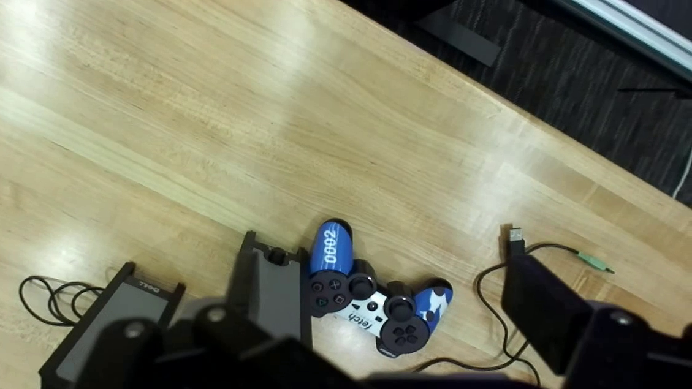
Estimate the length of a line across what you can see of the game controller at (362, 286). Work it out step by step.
Real size ≈ 14.1 cm
Opposite edges: (311, 257), (434, 329)
Size in the image = √((434 − 311)² + (329 − 257)²) = 143 px
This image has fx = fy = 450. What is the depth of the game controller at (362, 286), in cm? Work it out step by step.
Depth = focal length × real size ÷ size in the image = 450 × 14.1 ÷ 143 = 44.4 cm
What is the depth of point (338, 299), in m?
0.429
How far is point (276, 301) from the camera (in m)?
0.345
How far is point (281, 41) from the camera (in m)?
0.412
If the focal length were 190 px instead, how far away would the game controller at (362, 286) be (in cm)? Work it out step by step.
Depth = focal length × real size ÷ size in the image = 190 × 14.1 ÷ 143 = 18.7 cm
